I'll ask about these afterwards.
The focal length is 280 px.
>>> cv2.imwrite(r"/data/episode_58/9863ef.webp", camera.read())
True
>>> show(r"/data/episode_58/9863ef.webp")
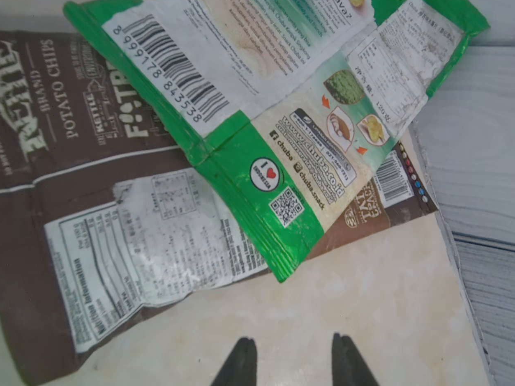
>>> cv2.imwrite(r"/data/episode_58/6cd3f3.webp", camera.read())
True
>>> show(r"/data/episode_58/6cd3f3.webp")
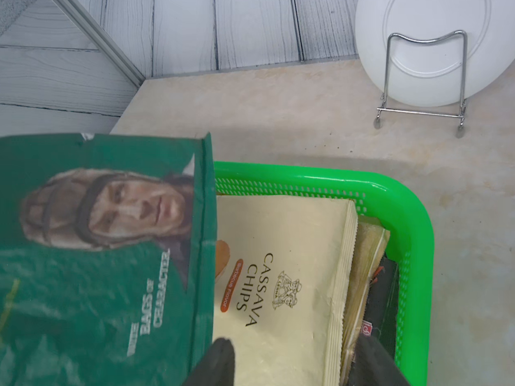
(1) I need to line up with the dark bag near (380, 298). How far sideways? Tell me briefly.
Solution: 0.075 meters to the right.
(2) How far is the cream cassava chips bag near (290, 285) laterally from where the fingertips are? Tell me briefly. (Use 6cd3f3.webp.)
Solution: 0.006 meters to the left or so.
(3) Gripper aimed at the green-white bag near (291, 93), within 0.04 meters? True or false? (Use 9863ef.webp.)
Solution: False
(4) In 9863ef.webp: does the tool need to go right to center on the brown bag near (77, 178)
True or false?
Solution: False
